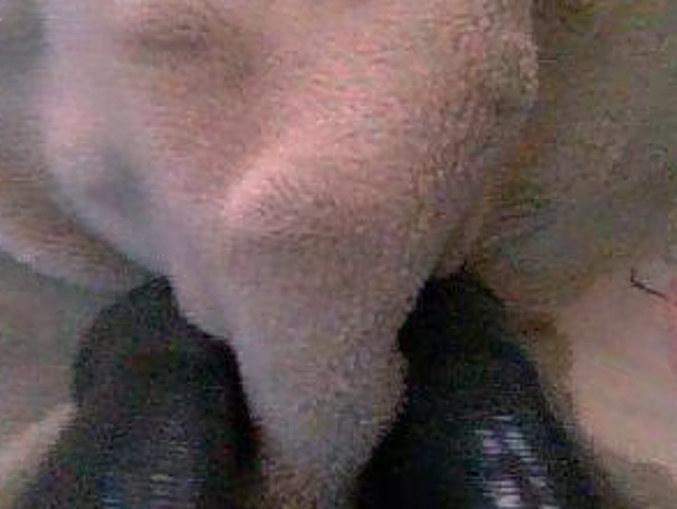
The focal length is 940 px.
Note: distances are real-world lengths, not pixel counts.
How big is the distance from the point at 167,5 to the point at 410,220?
26 millimetres

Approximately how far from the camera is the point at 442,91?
68mm

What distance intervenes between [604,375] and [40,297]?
0.065m

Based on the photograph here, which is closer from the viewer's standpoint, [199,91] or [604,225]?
[199,91]

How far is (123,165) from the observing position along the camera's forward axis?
0.078 meters

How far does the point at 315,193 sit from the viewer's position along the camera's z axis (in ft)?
0.212

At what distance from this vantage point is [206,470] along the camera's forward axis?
62mm

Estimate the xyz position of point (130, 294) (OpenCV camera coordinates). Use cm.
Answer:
(-2.0, 0.4, 8.8)

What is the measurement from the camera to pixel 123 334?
77 mm

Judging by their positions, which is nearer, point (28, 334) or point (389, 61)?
point (389, 61)

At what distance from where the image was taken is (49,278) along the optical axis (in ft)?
0.319

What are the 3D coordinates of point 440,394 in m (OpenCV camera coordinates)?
(0.007, 0.010, 0.068)

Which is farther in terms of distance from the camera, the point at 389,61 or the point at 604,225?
the point at 604,225

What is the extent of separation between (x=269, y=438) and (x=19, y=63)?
4.1 centimetres

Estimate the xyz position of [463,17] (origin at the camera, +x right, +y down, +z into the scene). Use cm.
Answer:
(0.9, -1.7, 7.0)

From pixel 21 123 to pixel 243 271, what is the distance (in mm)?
33

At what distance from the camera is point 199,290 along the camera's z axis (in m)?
0.072

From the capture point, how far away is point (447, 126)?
0.221 ft

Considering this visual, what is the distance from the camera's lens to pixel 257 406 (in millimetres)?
69

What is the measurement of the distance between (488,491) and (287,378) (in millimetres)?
16

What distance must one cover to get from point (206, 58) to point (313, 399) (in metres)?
0.027
